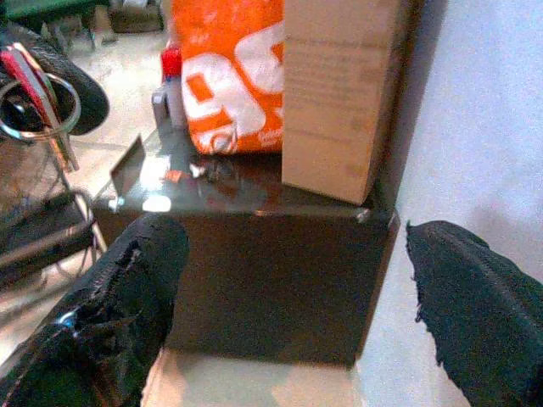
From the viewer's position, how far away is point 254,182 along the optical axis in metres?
0.67

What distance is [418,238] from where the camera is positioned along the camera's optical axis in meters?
0.10

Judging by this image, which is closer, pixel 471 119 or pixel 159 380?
pixel 471 119

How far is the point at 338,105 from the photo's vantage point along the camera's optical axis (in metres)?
0.53

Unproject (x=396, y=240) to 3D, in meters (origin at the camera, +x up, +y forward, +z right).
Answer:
(-0.069, 0.578, 0.214)

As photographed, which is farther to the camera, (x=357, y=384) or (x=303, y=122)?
(x=357, y=384)

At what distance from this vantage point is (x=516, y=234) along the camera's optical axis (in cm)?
28.4

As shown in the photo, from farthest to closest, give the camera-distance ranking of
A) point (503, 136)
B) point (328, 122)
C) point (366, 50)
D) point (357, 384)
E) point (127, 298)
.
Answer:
1. point (357, 384)
2. point (328, 122)
3. point (366, 50)
4. point (503, 136)
5. point (127, 298)

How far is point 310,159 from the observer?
1.948 ft

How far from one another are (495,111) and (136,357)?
36.9cm

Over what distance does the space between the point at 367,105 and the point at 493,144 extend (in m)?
0.21

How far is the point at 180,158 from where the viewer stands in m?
0.75

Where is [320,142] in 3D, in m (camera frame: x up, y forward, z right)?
(0.096, 0.569, 0.082)

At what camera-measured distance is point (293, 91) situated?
55.5 centimetres

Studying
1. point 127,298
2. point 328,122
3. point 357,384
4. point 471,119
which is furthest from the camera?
point 357,384

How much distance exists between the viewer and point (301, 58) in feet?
1.72

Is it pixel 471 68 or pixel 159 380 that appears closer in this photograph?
pixel 471 68

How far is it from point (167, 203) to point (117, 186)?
13.6cm

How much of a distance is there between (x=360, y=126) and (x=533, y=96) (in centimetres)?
26.2

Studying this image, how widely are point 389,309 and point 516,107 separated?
0.41 meters

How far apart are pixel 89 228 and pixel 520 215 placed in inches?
32.27

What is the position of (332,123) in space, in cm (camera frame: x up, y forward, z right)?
(12.2, 54.3, 9.7)

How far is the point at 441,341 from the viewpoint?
8.3 centimetres
